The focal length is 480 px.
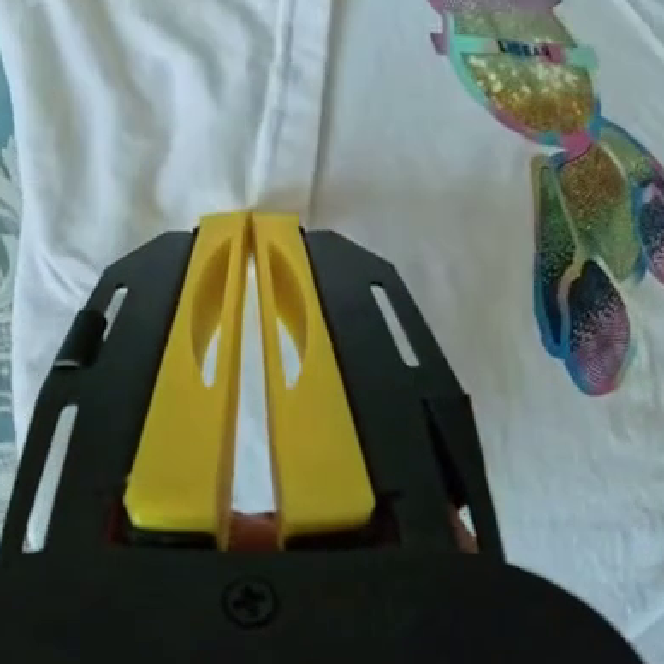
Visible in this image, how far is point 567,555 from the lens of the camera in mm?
241

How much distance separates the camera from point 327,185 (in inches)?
7.80

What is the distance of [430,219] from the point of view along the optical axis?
0.705 ft

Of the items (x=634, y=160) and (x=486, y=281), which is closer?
(x=486, y=281)

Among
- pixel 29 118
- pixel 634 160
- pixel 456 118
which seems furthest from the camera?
pixel 634 160

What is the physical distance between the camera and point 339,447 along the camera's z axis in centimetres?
7.5

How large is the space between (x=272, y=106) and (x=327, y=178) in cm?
3.9

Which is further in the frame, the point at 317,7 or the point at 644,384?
the point at 644,384

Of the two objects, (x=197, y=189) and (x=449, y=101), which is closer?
(x=197, y=189)

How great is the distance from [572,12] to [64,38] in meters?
0.313

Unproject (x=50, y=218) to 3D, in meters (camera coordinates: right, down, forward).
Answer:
(-0.104, -0.040, 0.154)

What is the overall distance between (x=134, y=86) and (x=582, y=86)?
26.3 centimetres

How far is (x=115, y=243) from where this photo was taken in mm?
165

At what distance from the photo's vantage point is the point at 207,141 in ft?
0.588

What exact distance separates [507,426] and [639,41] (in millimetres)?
298

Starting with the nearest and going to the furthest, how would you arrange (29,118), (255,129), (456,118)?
(29,118) < (255,129) < (456,118)

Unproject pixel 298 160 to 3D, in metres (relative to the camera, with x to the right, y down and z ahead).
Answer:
(-0.013, -0.072, 0.193)

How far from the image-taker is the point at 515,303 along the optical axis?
0.758ft

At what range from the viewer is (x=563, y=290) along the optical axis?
0.795 ft

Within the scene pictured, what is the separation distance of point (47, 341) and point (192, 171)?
88mm

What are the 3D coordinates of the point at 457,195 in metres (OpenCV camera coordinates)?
(0.061, -0.062, 0.221)

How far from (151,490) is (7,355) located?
0.463 feet

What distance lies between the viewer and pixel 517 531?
0.231 metres
